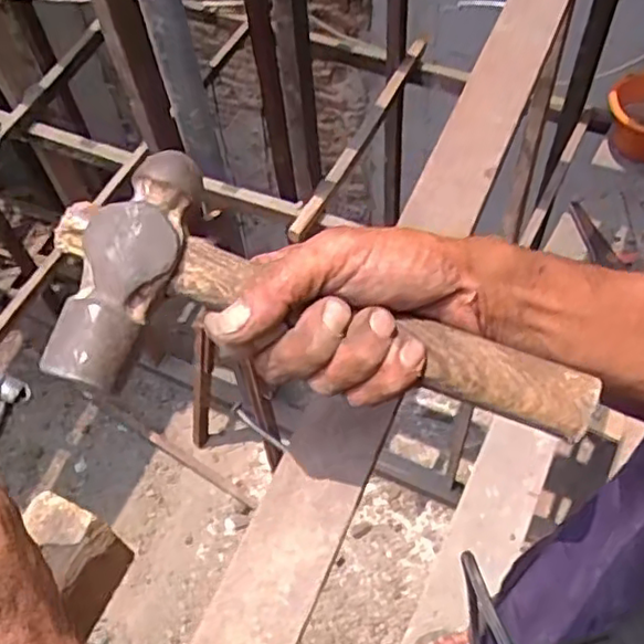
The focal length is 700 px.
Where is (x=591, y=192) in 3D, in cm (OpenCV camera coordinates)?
(75.5, -36.2, 197.5)

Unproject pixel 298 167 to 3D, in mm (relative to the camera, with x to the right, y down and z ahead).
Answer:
(-67, -447, 2023)

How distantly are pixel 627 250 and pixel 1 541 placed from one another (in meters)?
1.797

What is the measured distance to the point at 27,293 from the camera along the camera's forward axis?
1981mm

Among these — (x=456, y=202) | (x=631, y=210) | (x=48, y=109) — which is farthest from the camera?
(x=48, y=109)

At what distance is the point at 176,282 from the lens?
31.9cm

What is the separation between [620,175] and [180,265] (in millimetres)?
1946

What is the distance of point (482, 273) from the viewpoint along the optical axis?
336mm

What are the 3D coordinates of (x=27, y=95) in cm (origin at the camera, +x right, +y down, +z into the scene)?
(-94.5, -72.5, 222.4)

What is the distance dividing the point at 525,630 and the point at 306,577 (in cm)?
13.5

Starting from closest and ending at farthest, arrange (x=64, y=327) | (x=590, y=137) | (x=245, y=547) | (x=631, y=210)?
1. (x=64, y=327)
2. (x=245, y=547)
3. (x=631, y=210)
4. (x=590, y=137)

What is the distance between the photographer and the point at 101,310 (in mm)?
303

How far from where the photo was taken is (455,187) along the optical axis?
51.1 cm

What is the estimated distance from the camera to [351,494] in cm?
39.4

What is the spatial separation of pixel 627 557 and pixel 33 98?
7.552 feet

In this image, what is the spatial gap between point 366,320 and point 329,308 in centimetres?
1.7

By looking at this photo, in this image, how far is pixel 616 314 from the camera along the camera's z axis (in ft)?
1.211

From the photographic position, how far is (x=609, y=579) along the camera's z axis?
33.5cm

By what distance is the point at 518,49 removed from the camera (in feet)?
1.905

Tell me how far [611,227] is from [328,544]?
5.664 feet

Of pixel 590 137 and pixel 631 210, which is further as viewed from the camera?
pixel 590 137

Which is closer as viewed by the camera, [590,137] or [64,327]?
[64,327]

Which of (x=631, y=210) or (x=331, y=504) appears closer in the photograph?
(x=331, y=504)
